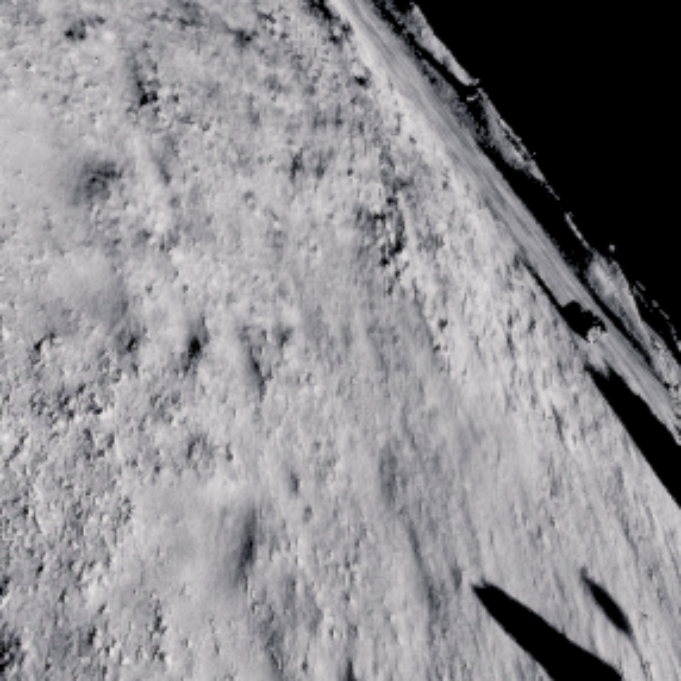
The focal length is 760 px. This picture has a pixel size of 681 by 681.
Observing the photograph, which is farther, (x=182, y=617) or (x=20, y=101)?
(x=20, y=101)

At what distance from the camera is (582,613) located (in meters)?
16.4

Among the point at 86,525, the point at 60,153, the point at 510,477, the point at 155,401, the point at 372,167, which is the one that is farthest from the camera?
the point at 372,167

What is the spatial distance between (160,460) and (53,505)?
132 centimetres

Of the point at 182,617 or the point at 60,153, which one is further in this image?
the point at 60,153

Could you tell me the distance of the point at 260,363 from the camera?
32.8 feet

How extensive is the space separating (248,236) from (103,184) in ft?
9.41

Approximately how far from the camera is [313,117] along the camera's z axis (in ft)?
53.5

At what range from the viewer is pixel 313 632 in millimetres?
8240

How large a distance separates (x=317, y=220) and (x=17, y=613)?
9.43 meters

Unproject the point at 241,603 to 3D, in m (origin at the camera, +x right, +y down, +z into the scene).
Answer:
(-0.83, 2.39, 7.54)

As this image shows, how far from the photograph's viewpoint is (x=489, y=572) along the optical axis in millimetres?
13209

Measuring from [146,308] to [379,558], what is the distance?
442 cm

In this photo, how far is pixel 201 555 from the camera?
7395 mm

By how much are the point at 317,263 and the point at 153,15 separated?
179 inches

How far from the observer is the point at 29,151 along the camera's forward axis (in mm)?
8135

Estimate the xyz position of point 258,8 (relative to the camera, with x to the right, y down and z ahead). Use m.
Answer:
(-1.73, -7.44, 17.06)

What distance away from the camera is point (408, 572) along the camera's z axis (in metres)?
10.7

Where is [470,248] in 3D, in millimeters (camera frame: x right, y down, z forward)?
(4380, -3090, 24752)

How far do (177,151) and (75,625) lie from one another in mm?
6553

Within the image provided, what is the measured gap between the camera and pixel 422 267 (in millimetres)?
18384

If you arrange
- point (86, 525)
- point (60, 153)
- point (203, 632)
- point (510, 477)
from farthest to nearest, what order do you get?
point (510, 477)
point (60, 153)
point (203, 632)
point (86, 525)

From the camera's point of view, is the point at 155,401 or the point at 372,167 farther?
the point at 372,167
